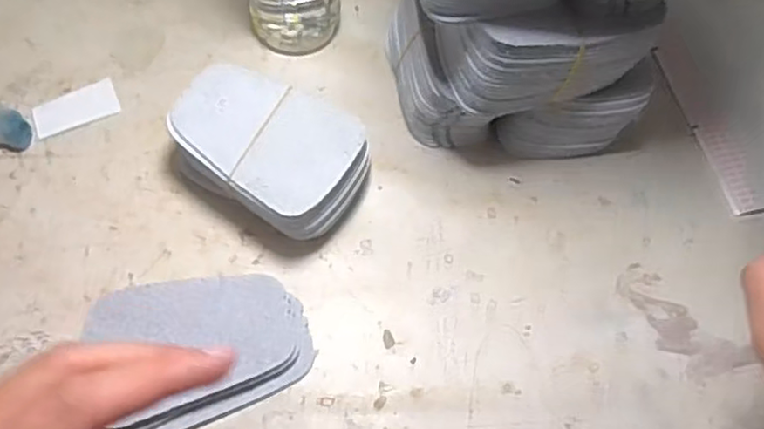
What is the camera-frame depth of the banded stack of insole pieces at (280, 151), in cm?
39.1
